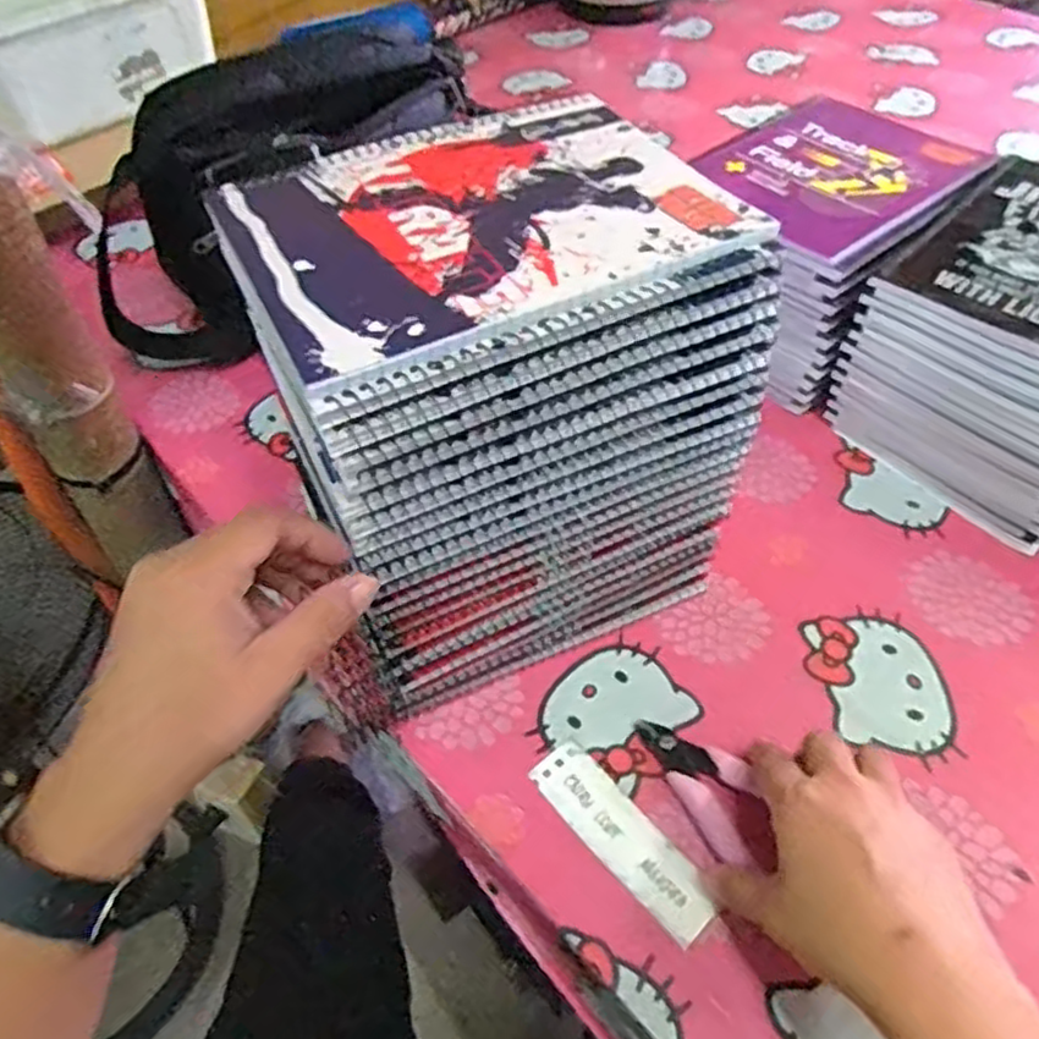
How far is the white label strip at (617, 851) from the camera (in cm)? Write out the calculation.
Endpoints: (544, 757), (706, 928)
Physical size ≈ 11.5 cm
Size in the image = √((706 - 544)² + (928 - 757)²) = 236 px
Focal length ≈ 830 px
Depth = focal length · physical size / size in the image = 830 · 11.5 / 236 = 40.4 cm
